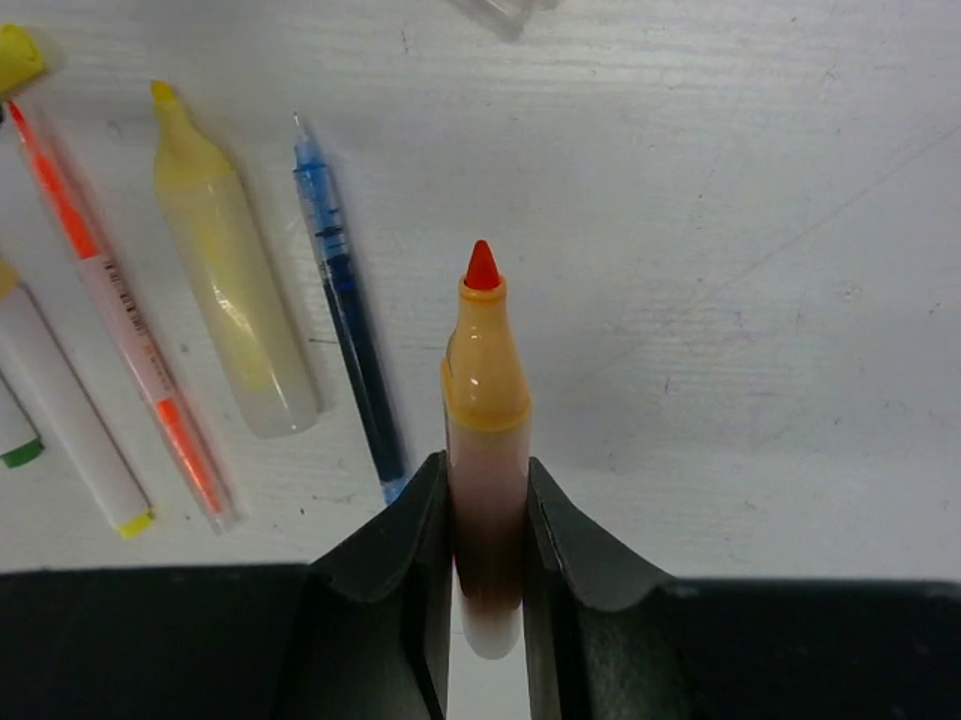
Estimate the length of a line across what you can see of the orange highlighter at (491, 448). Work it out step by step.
Actual span ≈ 1.4 cm
Edges: (448, 452), (529, 446)
Apparent span = √((529 − 448)² + (452 − 446)²) = 81 px
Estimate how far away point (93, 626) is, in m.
0.032
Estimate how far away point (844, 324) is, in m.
0.163
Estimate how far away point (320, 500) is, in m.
0.206
